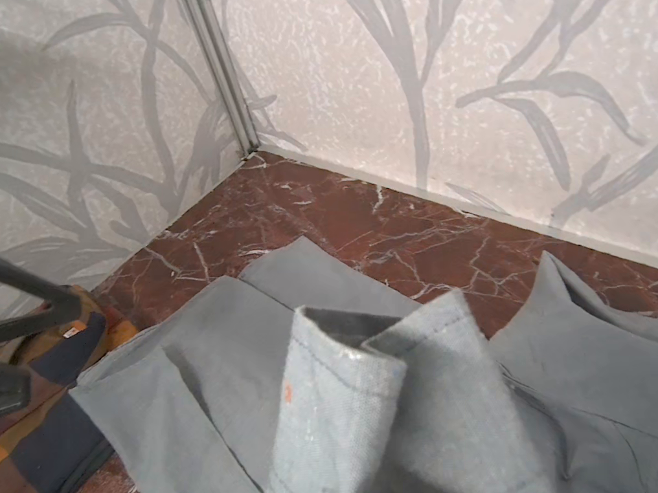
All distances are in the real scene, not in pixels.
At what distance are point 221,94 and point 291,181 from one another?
0.232 metres

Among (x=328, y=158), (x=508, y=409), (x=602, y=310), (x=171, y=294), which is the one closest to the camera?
(x=508, y=409)

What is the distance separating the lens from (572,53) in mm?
453

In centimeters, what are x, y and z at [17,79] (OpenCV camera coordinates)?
(-41.5, -20.8, 61.2)

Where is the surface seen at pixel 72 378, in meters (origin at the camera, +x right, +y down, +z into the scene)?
(-0.289, 0.141, 0.499)

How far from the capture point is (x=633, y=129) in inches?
17.91

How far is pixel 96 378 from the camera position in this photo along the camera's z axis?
486 mm

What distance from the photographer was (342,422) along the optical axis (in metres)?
0.088

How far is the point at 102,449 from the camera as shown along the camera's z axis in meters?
0.461

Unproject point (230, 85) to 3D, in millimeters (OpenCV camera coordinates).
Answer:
(-181, -277, 833)

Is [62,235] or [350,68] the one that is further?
[62,235]

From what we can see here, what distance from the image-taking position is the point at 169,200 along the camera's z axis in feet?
2.720

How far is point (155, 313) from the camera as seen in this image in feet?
2.003

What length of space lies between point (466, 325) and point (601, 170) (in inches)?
19.39

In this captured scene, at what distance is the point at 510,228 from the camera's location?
1.872ft

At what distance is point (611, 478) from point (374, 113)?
1.701 feet

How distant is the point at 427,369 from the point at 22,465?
1.674ft

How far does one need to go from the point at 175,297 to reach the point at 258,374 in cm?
19.8

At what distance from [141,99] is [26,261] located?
0.295 m

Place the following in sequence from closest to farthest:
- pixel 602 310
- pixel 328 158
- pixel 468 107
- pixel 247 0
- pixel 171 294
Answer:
1. pixel 602 310
2. pixel 468 107
3. pixel 171 294
4. pixel 247 0
5. pixel 328 158

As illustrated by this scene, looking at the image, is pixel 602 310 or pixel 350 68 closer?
pixel 602 310

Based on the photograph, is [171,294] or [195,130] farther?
[195,130]

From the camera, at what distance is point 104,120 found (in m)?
0.708
